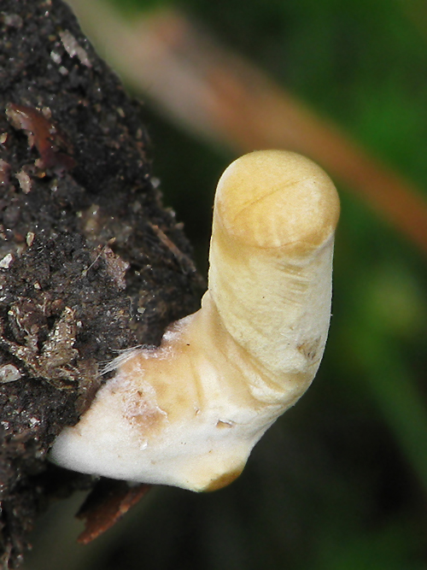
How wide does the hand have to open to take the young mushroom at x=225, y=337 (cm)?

1.6

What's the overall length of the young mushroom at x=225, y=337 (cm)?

4.2

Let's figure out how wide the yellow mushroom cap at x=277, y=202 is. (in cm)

1.3

